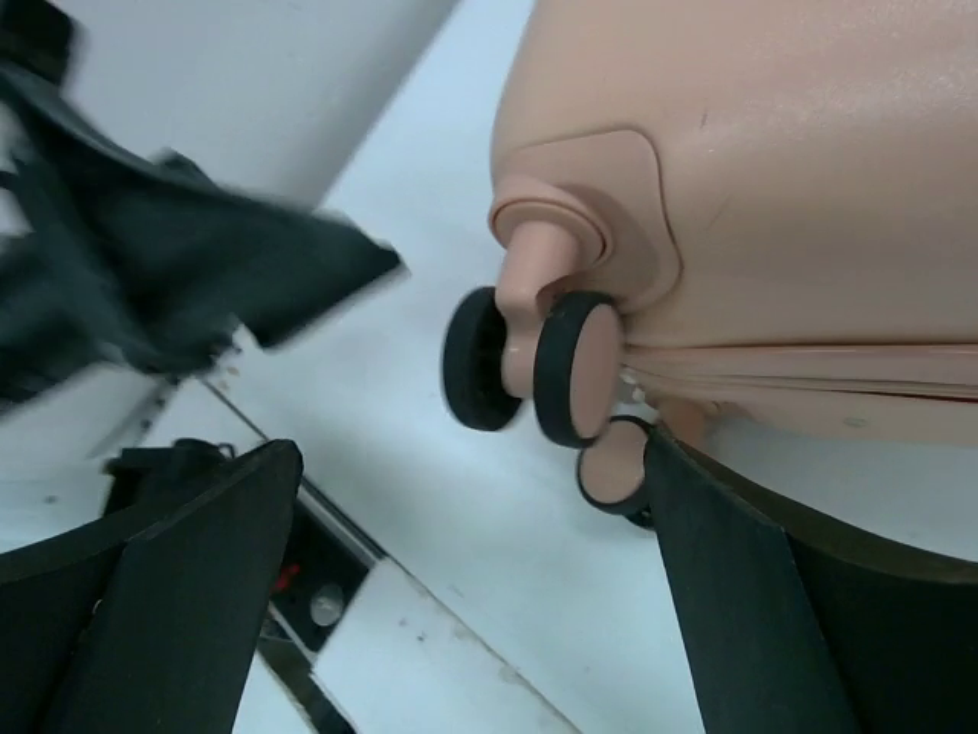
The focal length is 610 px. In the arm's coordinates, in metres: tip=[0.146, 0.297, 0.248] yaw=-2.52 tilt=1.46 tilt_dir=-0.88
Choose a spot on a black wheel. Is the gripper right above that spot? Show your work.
Black wheel: pixel (477, 398)
Spot straight below the gripper: (713, 608)
Offset right in the picture ≈ -0.026 m
Offset up in the picture ≈ 0.043 m
Picture right, in the arm's axes = (cos(yaw), sin(yaw)) = (cos(-2.52), sin(-2.52)) = (-0.813, -0.582)
Picture up, in the arm's axes = (-sin(yaw), cos(yaw)) = (0.582, -0.813)
Move = offset right × picture right + offset up × picture up = -0.026 × (-0.813, -0.582) + 0.043 × (0.582, -0.813) = (0.046, -0.020) m
New position = tip + move = (0.146, 0.297) + (0.046, -0.020) = (0.192, 0.277) m
Distance to move = √(0.046² + (-0.020)²) = 0.050 m
Lined up (within 0.02 m)? 0.050 ≥ 0.02, so no
